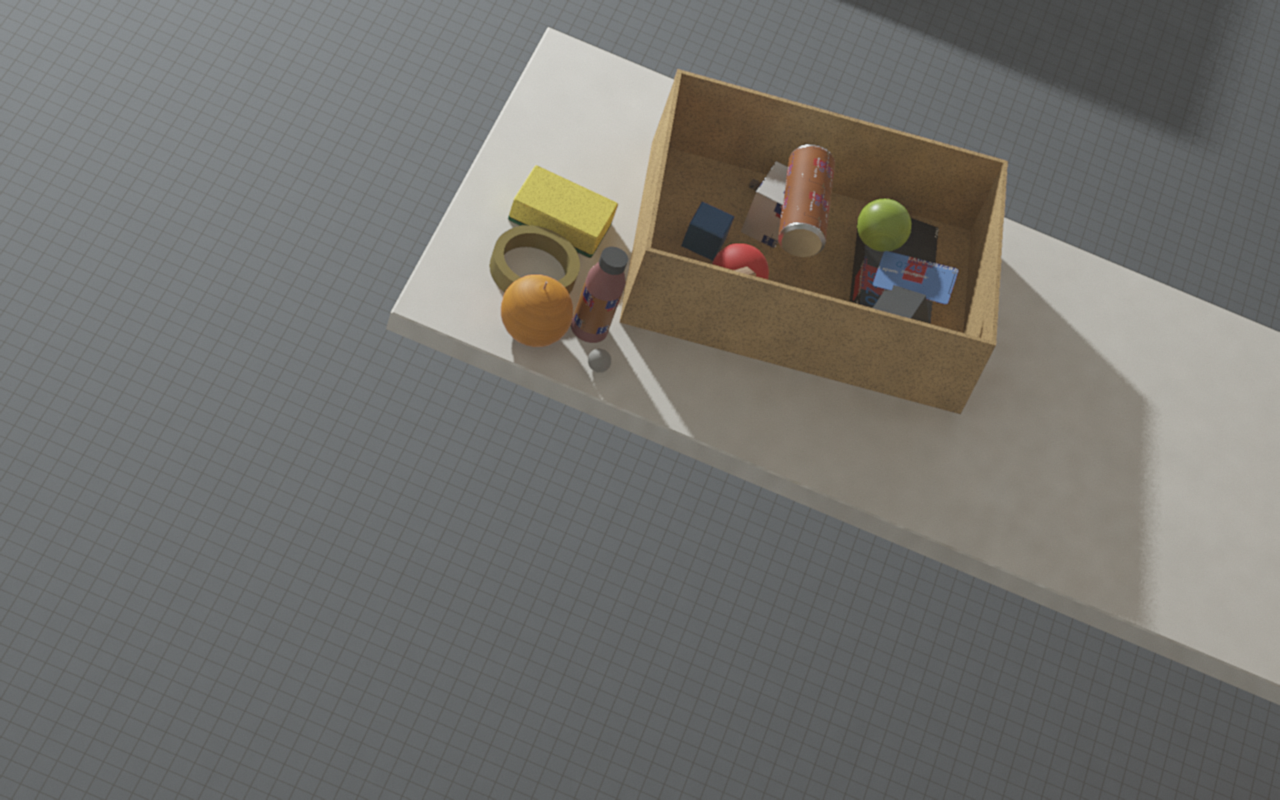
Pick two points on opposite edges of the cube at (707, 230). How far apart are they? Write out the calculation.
Actual span ≈ 5.6 cm
Endpoints: (697, 253), (717, 209)
Apparent span = √((717 − 697)² + (253 − 209)²) = 48 px
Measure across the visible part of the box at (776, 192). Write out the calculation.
Actual span ≈ 9.1 cm
Endpoints: (758, 240), (787, 167)
Apparent span = √((787 − 758)² + (240 − 167)²) = 79 px
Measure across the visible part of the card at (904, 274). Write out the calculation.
Actual span ≈ 8.4 cm
Endpoints: (879, 268), (952, 286)
Apparent span = √((952 − 879)² + (286 − 268)²) = 75 px
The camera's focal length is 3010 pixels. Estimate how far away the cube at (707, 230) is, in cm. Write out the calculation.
Distance = focal length × actual span ÷ apparent span = 3010 × 5.6 ÷ 48 = 351.2 cm
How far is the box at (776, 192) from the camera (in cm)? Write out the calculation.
Distance = focal length × actual span ÷ apparent span = 3010 × 9.1 ÷ 79 = 346.7 cm
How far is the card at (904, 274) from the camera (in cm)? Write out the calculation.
Distance = focal length × actual span ÷ apparent span = 3010 × 8.4 ÷ 75 = 337.1 cm
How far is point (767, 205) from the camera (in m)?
3.444
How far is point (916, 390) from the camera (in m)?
3.371
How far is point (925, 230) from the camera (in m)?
3.511
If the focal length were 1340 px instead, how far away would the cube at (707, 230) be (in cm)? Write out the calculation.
Distance = focal length × actual span ÷ apparent span = 1340 × 5.6 ÷ 48 = 156.3 cm
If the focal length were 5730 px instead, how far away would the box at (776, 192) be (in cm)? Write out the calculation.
Distance = focal length × actual span ÷ apparent span = 5730 × 9.1 ÷ 79 = 660.0 cm
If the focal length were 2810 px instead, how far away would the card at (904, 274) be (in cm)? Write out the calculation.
Distance = focal length × actual span ÷ apparent span = 2810 × 8.4 ÷ 75 = 314.7 cm
